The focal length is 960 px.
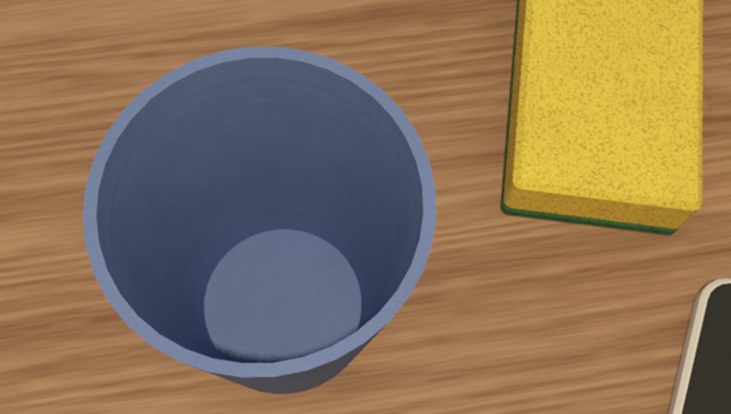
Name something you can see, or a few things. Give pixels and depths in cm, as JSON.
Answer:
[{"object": "cup", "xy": [260, 216], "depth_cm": 30.5}]

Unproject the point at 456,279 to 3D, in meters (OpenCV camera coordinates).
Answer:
(0.030, 0.024, 0.315)

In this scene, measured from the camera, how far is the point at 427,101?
0.338m

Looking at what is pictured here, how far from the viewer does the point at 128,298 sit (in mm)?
217

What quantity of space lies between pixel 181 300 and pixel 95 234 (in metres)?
0.067

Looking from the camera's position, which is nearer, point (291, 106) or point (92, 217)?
point (92, 217)

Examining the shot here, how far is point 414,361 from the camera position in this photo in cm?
30.6

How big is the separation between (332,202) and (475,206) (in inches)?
2.32

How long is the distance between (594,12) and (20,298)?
210 mm

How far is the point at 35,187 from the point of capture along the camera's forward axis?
1.058ft

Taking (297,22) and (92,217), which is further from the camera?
(297,22)

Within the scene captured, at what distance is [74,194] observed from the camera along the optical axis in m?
0.322

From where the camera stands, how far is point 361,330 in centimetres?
21.0

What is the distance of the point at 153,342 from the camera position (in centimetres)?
20.7

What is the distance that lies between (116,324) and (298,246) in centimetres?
6.3

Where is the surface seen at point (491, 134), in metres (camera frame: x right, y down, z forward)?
(0.044, -0.025, 0.334)

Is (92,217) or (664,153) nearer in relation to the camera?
(92,217)

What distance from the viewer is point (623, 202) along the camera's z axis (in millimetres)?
299
